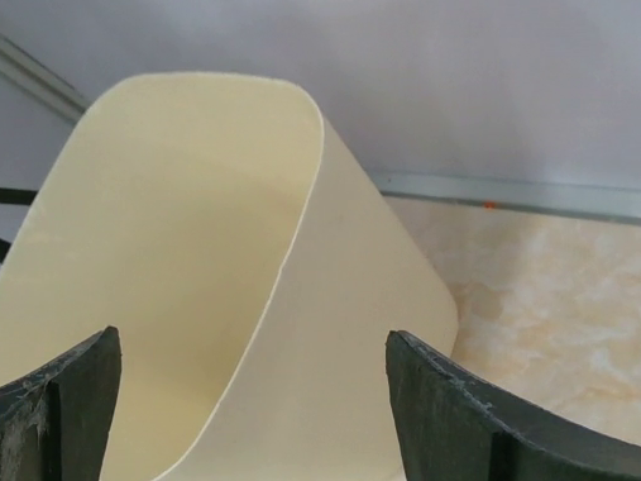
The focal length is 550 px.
Give the depth of the cream bin at (211,286) relative to the camera. In m, please. Number only.
0.431
Give the depth of the point at (187,85) relative to the camera. In m, please. Number only.
0.310
Give the depth of the point at (449,182) relative to the camera. In m, please. Number only.
0.508
Give the depth of the point at (57,477) relative to the camera. In m, please. Number only.
0.095
Give the depth of the point at (3,318) relative to the camera. In m, please. Number only.
0.315
Give the depth of the point at (597,344) relative to the camera. In m, please. Number only.
0.398
what depth is the point at (67,270) at
In m, please. Number only.
0.348
